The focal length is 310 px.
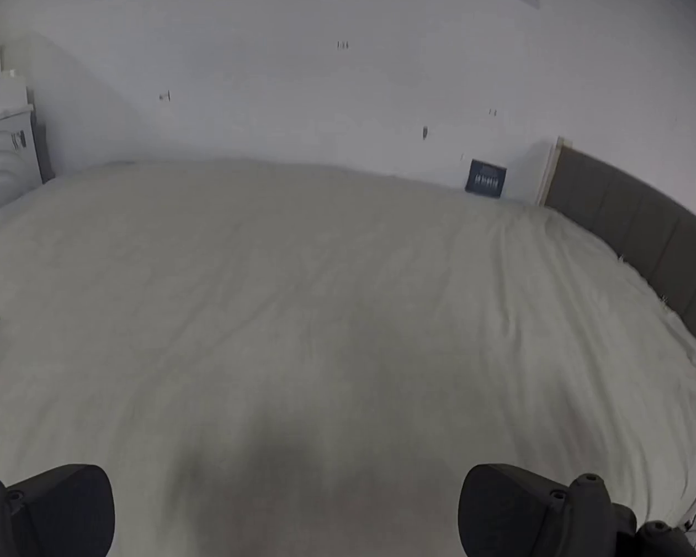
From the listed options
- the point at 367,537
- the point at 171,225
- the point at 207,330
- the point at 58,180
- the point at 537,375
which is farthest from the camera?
the point at 58,180

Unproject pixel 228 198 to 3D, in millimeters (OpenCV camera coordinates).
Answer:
(-254, -182, 641)

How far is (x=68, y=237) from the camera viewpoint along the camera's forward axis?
424 millimetres

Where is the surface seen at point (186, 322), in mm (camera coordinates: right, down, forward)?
(-174, 46, 306)

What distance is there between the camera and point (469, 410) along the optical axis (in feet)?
0.925

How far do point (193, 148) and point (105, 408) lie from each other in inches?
44.18

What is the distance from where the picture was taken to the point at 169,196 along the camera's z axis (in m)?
0.625

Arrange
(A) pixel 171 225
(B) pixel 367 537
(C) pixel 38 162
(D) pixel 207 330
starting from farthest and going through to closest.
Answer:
(C) pixel 38 162, (A) pixel 171 225, (D) pixel 207 330, (B) pixel 367 537

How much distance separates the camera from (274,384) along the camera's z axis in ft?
0.870

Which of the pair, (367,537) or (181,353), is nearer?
(367,537)

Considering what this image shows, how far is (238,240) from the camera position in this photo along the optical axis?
477mm

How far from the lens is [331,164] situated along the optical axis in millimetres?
1162

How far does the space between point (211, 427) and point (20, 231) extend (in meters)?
0.693

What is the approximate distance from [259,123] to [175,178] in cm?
44.2

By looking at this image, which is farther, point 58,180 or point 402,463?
point 58,180

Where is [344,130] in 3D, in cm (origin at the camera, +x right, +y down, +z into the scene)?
(0.6, -55.0, 110.3)

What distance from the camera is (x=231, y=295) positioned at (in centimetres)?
35.8

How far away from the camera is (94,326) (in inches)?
10.67

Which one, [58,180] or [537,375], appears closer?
[537,375]

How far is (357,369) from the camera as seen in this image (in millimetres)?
300

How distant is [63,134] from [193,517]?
1554mm

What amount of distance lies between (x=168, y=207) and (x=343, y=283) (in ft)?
1.386

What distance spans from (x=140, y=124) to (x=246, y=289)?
1.091m
